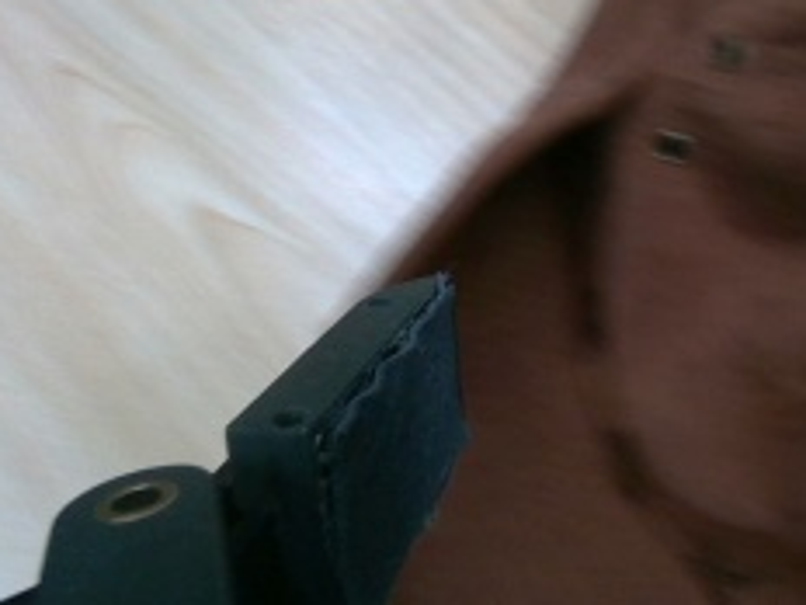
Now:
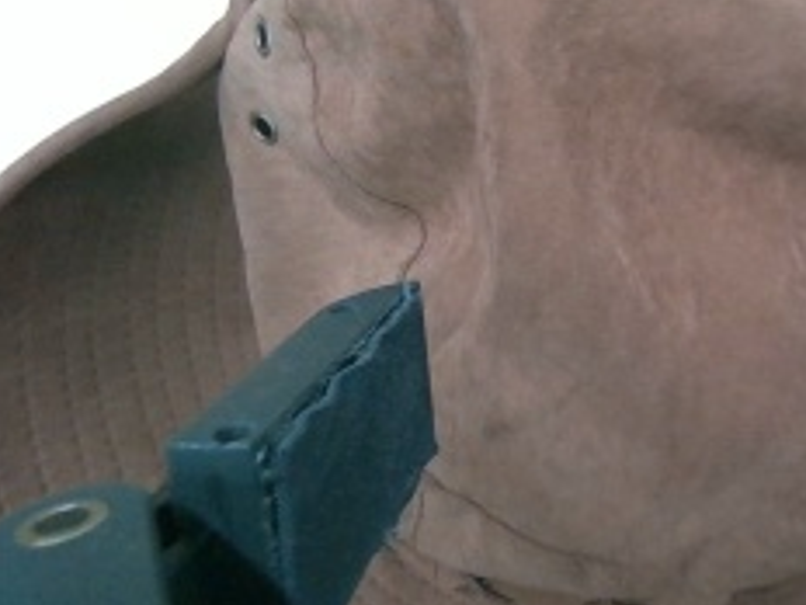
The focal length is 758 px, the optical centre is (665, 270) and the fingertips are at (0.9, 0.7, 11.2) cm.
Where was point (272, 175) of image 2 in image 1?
[668, 196]
